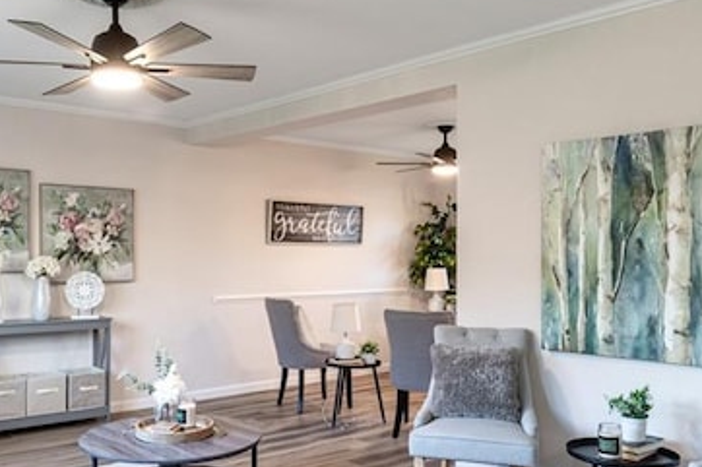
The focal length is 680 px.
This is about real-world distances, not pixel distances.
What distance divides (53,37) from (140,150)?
3.32 m

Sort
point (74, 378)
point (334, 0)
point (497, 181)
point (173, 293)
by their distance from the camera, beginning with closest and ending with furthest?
1. point (334, 0)
2. point (497, 181)
3. point (74, 378)
4. point (173, 293)

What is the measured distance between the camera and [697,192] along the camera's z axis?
342cm

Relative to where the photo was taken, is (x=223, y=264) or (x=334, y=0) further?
(x=223, y=264)

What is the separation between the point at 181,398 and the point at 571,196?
90.6 inches

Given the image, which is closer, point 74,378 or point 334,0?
point 334,0

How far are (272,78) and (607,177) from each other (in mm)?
2282

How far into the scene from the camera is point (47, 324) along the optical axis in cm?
499

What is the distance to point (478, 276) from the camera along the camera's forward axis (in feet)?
13.7

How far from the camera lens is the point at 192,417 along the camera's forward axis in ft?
11.2

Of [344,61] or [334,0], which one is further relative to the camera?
[344,61]

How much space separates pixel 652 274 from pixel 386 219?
16.3 ft

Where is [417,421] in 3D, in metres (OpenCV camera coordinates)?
(0.34, 1.00, 3.63)

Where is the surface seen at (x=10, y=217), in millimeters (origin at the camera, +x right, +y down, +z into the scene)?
(-2696, -133, 5078)

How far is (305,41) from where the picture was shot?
4033 mm

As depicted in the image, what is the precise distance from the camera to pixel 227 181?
6711 mm

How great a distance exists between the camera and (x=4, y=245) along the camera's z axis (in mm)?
5045

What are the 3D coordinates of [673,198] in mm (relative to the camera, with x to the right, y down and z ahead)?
(1478, -148, 3478)

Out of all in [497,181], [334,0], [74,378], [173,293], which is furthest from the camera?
[173,293]

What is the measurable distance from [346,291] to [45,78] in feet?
13.8

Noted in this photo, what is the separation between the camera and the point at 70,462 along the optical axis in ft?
13.9

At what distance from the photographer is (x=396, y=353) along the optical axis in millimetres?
5247

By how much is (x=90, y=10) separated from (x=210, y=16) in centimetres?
61
